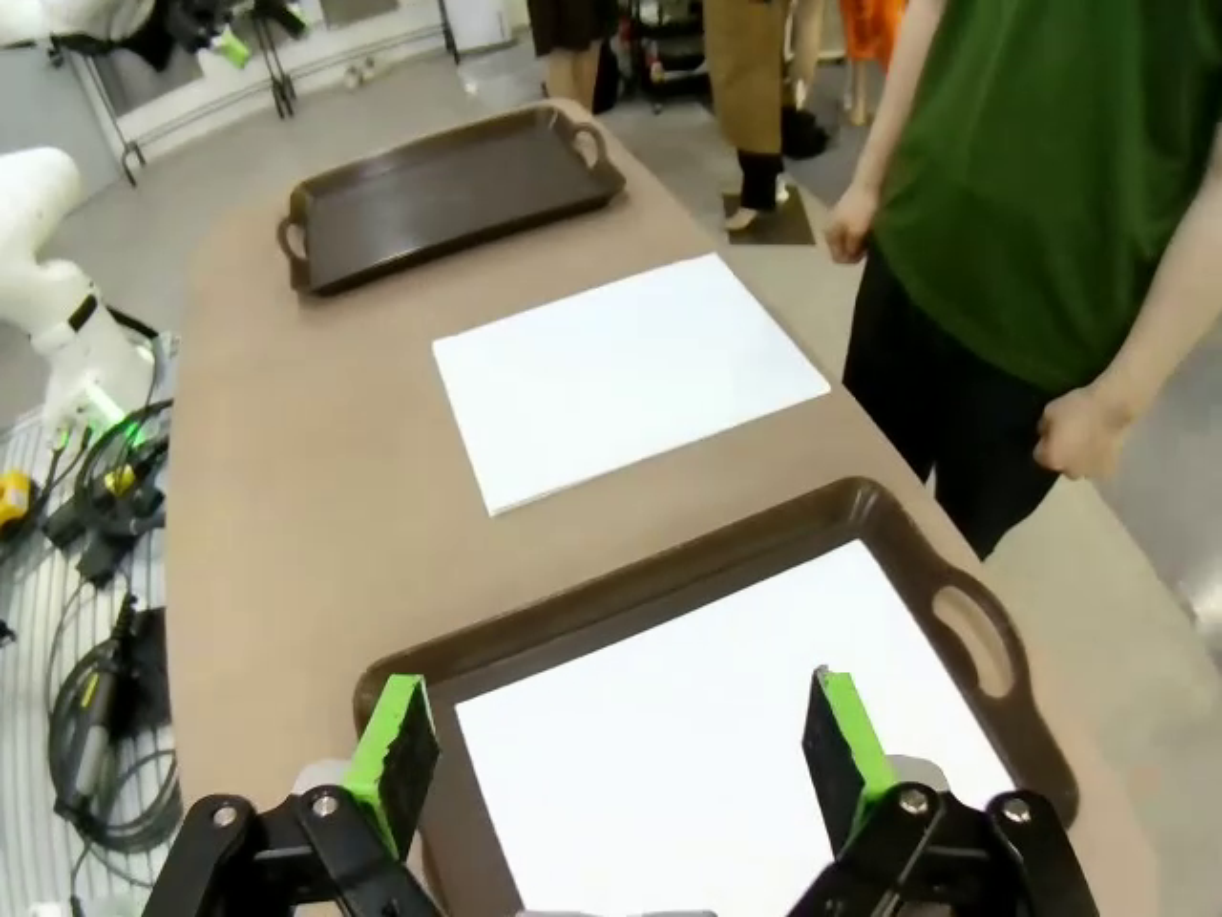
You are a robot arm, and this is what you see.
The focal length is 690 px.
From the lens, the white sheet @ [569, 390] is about 57.6 centimeters away.
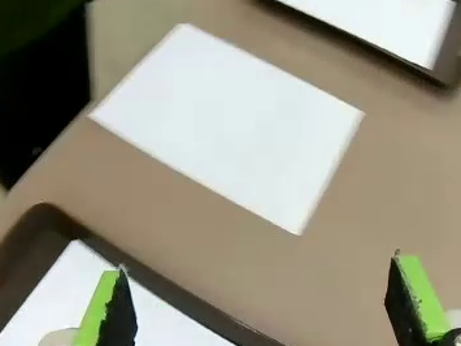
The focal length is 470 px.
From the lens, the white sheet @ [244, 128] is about 59.8 centimeters away.
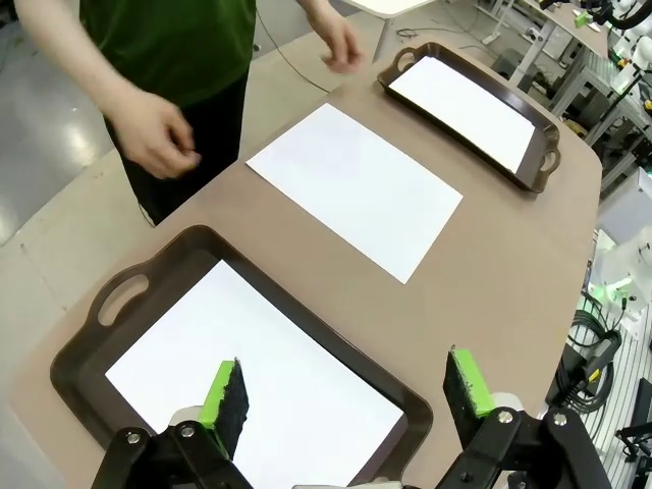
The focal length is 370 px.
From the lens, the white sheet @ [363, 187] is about 56.3 centimeters away.
